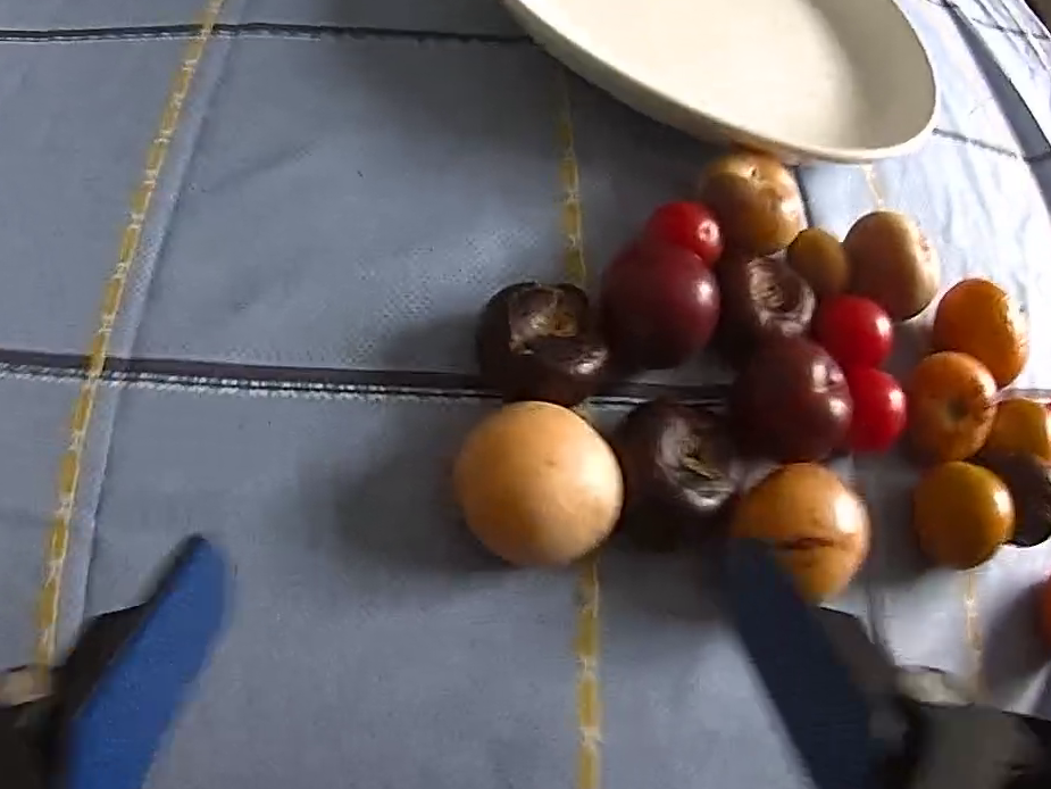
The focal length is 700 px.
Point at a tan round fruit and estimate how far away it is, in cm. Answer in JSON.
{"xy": [537, 480], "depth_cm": 17.6}
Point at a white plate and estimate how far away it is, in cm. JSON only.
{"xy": [701, 2], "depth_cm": 31.7}
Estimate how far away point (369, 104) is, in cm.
26.1
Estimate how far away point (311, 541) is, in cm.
19.0
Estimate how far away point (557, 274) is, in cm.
23.9
